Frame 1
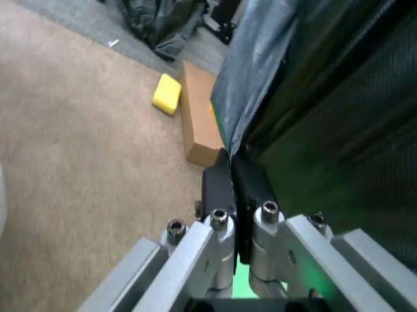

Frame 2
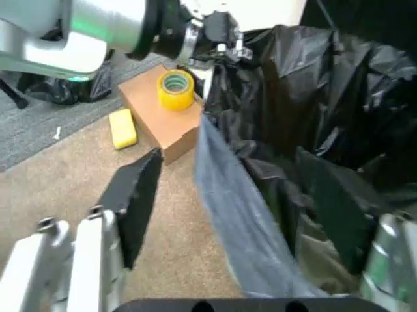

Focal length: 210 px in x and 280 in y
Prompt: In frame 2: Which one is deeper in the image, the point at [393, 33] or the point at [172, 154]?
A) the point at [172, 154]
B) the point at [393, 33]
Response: A) the point at [172, 154]

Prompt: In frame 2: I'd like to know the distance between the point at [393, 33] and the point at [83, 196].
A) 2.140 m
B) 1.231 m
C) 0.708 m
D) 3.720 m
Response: C) 0.708 m

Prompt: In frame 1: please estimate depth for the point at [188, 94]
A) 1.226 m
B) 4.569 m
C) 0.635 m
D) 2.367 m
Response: C) 0.635 m

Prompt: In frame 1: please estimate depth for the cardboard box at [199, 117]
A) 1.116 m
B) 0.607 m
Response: B) 0.607 m

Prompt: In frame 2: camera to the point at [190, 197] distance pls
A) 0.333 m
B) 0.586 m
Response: B) 0.586 m

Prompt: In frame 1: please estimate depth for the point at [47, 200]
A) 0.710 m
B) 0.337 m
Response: B) 0.337 m

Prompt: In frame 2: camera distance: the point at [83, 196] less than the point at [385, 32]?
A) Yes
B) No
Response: B) No

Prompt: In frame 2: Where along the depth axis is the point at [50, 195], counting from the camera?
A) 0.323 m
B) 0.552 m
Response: B) 0.552 m

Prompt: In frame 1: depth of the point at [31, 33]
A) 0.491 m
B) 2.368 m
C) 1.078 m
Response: A) 0.491 m

